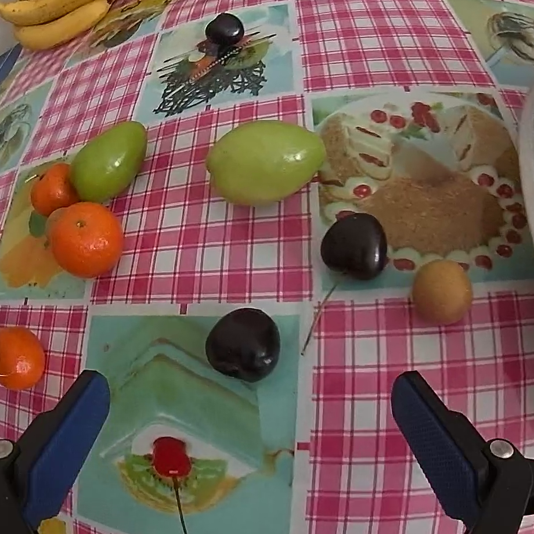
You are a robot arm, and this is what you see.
> From the camera's viewpoint, should the brown fruit at [442, 291] be moved left or right to close the sideways gap to the plum at [242, 345]?
left
> Claim one: the plum at [242, 345] sits left of the brown fruit at [442, 291]. Claim two: the plum at [242, 345] sits right of the brown fruit at [442, 291]. Which claim is true, the first claim or the second claim?
the first claim
